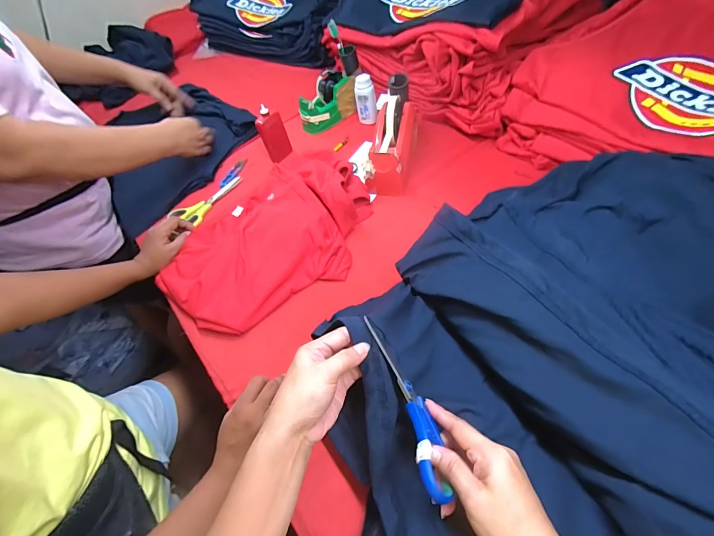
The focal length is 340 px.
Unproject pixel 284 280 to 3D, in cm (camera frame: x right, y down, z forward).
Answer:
(-12.1, 2.2, 58.1)

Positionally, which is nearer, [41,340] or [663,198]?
[663,198]

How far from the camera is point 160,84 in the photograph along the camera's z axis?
96.8cm

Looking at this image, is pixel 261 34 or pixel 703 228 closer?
pixel 703 228

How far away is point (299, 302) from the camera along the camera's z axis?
0.570 metres

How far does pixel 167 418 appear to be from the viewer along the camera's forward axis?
68.7 centimetres

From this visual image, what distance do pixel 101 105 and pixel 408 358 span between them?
4.464 ft

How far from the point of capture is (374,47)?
0.839 meters

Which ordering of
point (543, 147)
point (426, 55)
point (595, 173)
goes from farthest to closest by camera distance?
point (426, 55) → point (543, 147) → point (595, 173)

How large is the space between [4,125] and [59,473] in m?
0.498

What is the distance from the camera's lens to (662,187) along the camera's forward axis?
43.1 cm

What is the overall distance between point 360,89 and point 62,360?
1364 millimetres

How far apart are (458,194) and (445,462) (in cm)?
49.4

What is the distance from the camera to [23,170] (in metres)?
0.551

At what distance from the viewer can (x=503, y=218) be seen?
0.441 metres

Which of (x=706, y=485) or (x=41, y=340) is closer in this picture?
(x=706, y=485)

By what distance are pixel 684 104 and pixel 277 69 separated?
1.085m

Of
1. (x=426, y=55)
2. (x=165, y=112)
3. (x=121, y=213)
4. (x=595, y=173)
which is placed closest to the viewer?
(x=595, y=173)

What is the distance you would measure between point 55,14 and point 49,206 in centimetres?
92.1

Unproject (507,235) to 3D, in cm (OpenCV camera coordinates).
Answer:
(18.3, -3.9, 41.3)

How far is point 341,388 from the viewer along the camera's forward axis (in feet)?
1.157

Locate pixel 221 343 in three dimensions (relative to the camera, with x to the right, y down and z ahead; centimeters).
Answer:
(-21.3, 12.0, 54.0)

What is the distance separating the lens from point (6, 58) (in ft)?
1.991
